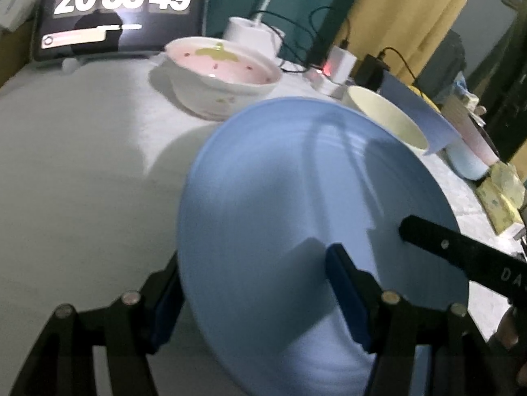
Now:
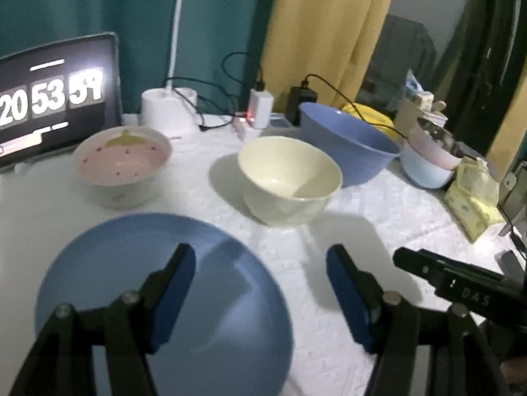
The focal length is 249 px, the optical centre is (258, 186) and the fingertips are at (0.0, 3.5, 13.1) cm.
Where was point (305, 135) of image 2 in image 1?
[390, 97]
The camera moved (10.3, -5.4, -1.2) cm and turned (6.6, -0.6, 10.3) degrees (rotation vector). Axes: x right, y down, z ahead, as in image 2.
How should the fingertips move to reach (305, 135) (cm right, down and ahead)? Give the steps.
In image 1: (390, 97)
Lens distortion: too large to triangulate
Depth ≈ 32.5 cm
Right of the camera ≈ 6.3 cm
Down from the camera ≈ -6.8 cm
From the fingertips = (right, down, depth) - fingertips = (6.3, -6.8, 32.5) - (0.0, 3.5, 13.1) = (6.3, -10.3, 19.4) cm
Between the fingers? no
